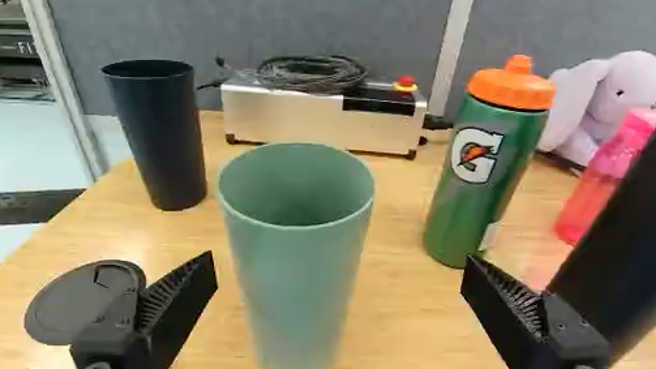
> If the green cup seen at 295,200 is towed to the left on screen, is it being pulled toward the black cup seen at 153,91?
yes
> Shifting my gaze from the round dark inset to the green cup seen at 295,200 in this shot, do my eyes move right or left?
right
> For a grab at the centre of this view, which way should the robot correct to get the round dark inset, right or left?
left
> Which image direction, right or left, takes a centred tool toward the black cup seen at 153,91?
left
